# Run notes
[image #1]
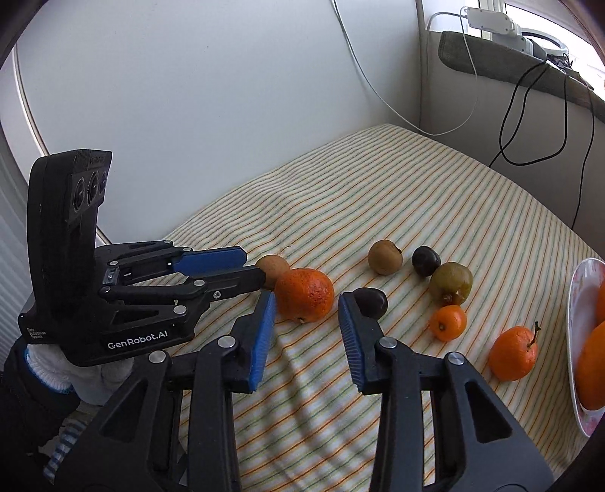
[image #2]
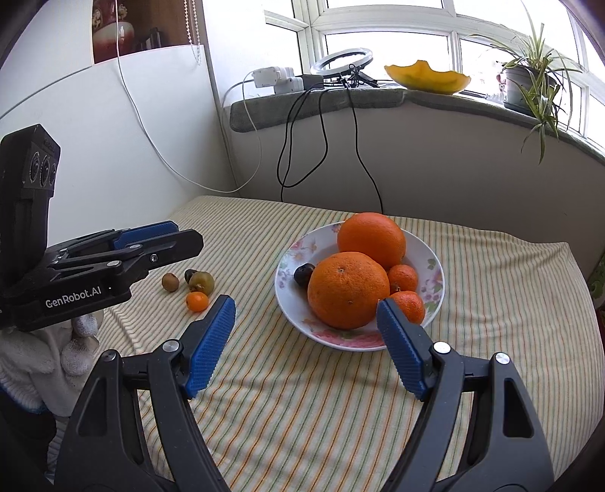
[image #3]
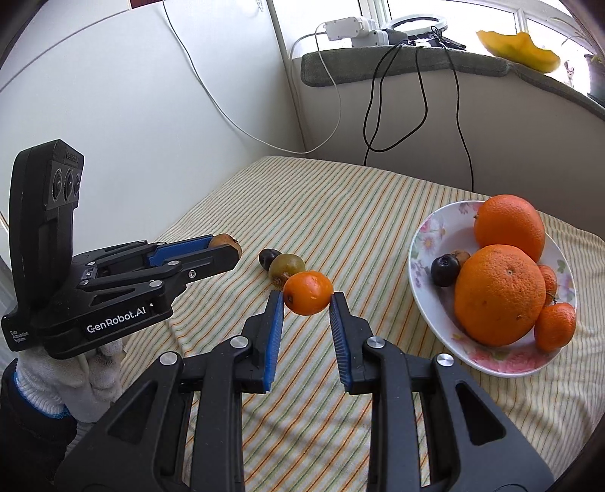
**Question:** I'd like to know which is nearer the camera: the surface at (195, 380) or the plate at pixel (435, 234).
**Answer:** surface at (195, 380)

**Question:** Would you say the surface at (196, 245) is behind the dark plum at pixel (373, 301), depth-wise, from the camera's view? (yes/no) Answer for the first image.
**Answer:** yes

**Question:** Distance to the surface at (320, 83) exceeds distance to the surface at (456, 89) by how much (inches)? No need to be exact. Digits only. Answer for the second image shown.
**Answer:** 6

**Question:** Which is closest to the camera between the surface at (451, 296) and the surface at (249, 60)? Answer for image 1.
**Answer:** surface at (451, 296)

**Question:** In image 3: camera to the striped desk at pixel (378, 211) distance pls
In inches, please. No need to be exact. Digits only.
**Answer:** 10

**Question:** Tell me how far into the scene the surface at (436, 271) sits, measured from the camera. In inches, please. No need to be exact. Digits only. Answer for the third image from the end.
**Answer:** 6

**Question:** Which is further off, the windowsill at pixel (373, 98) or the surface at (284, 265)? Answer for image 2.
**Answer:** windowsill at pixel (373, 98)

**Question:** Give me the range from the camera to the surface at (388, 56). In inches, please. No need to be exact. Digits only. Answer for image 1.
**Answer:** 11

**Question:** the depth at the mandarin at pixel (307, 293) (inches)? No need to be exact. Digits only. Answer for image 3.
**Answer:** 5

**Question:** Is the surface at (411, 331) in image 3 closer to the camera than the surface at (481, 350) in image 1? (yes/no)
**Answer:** no

